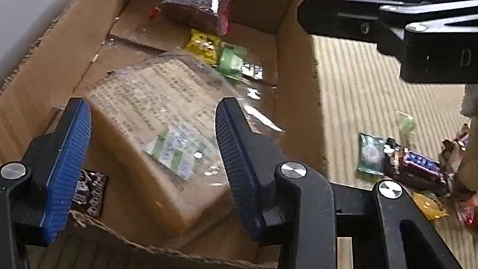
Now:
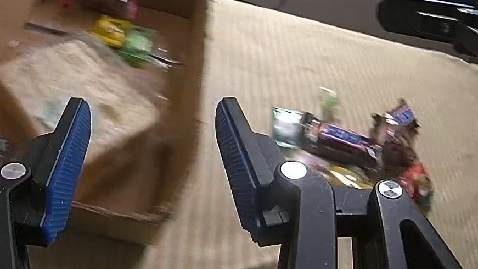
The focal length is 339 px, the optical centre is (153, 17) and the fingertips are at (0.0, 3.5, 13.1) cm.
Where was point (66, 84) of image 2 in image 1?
[176, 115]
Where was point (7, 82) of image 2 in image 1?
[106, 111]
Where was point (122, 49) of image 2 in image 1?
[216, 68]
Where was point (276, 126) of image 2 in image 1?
[363, 152]
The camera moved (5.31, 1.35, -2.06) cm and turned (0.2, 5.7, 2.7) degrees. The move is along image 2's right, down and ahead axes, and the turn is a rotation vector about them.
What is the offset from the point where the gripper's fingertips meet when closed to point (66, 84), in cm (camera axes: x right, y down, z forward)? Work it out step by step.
Match in image 1: (176, 115)
Lens distortion: small
Corrected for the turn = (176, 115) rotated by (-0.2, -5.7, -2.7) degrees = (147, 116)
Disparity in x = 147 - 66 = 81 px
Pixels from centre = 147 - 153 = -6 px
Depth = (focal length × move right - pixels from centre × move ahead) / disparity = (339 × 5.31 - (-6) × (-2.06)) / 81 = (1800.09 - 12.36) / 81 = 1787.73 / 81 = 22.1 cm
Right of the camera ≈ -5.9 cm
Down from the camera ≈ 4.6 cm
Offset = (right, down, depth) - fingertips = (-5.9, 4.6, 22.1) - (0.0, 3.5, 13.1) = (-5.9, 1.1, 9.0) cm
Between the fingers? no
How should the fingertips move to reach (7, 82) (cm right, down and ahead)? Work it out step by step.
Match in image 1: (106, 111)
Lens distortion: too large to triangulate
Depth ≈ 20.9 cm
Right of the camera ≈ -9.8 cm
Down from the camera ≈ 4.4 cm
Offset = (right, down, depth) - fingertips = (-9.8, 4.4, 20.9) - (0.0, 3.5, 13.1) = (-9.8, 0.9, 7.8) cm
Between the fingers? no
